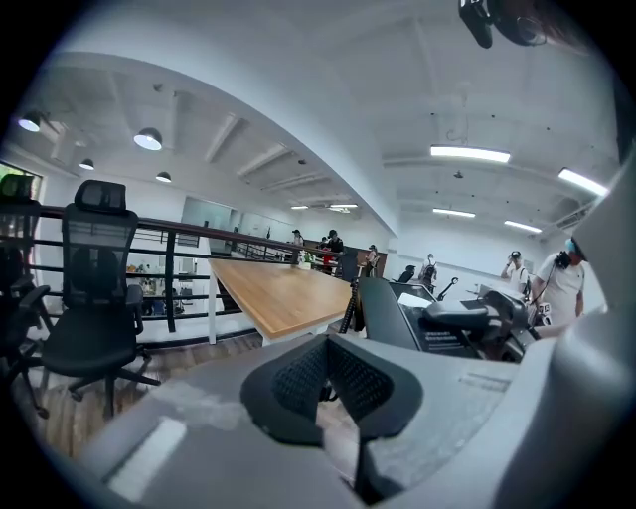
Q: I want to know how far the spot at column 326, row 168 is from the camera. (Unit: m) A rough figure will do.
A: 2.1 m.
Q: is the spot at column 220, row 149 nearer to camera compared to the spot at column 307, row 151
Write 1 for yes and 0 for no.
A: 0
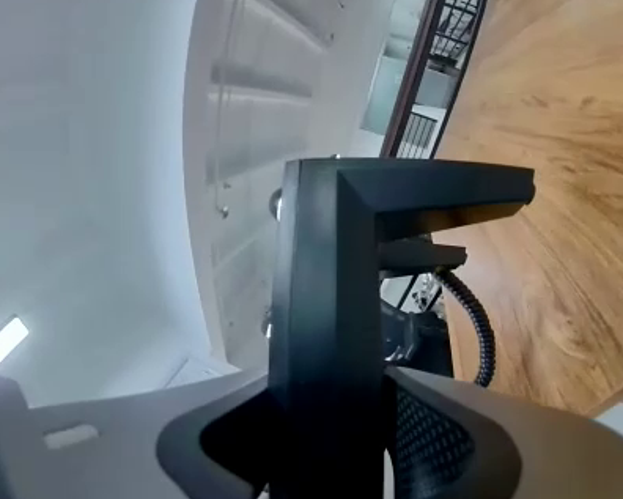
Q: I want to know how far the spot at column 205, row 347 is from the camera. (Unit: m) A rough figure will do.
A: 2.7 m.
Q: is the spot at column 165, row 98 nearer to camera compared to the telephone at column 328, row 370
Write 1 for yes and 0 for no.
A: 0
